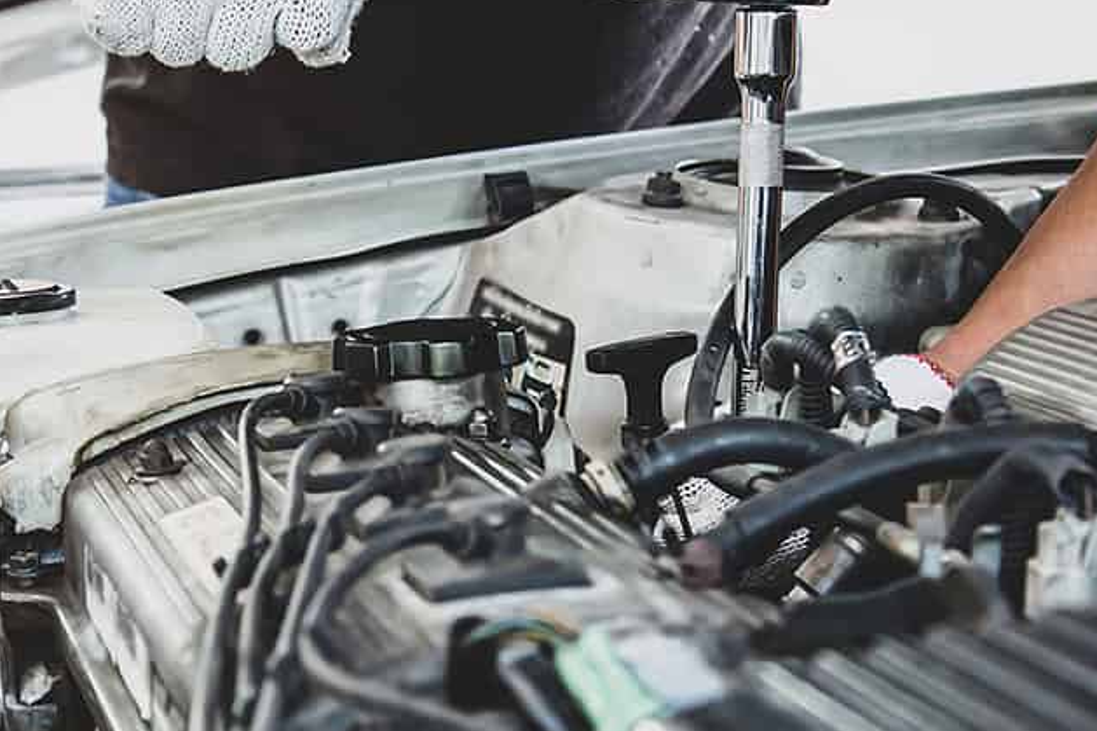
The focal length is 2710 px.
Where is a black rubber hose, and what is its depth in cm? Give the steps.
Pixel: (862, 487)
Edge pixels: (684, 555), (1076, 426)
Apparent size = √((1076 − 684)² + (555 − 426)²) = 413 px
Real size ≈ 10.9 cm
Depth = focal length × real size / apparent size = 2710 × 10.9 / 413 = 71.5 cm
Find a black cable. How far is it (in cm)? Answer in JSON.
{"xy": [218, 691], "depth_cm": 63.1}
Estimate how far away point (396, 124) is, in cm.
133.1
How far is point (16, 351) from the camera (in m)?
0.990
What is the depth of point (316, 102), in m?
1.337
